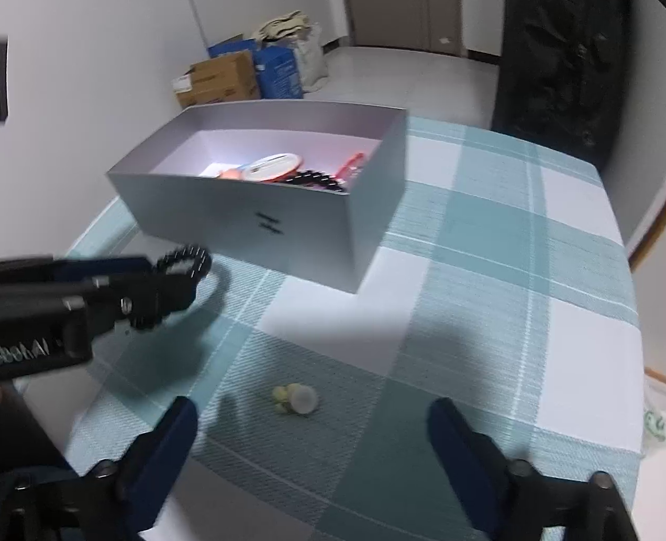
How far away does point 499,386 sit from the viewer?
12.6 centimetres

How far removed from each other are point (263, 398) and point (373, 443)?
0.175ft

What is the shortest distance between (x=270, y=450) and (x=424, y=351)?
0.270 ft

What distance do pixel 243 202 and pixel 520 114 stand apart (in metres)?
0.44

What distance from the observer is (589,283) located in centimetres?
15.3

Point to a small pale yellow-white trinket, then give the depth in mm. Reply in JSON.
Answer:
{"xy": [295, 399], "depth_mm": 126}

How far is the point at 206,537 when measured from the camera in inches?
3.66

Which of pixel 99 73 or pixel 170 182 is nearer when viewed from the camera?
pixel 170 182

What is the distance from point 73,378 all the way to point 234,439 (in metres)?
0.13

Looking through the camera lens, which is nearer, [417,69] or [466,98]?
[466,98]

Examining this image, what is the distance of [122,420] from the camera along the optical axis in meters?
0.13

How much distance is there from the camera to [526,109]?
0.36 meters

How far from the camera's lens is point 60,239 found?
30.18 inches

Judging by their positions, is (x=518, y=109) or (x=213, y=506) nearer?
(x=213, y=506)

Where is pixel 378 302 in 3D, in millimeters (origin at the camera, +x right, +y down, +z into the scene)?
(23, 16, 163)

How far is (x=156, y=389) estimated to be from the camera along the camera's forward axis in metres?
0.14

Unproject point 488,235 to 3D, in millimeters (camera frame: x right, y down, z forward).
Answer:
(97, -24, 186)

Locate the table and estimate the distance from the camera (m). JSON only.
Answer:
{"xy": [490, 273], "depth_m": 0.166}

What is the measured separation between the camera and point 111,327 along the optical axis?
0.313 feet
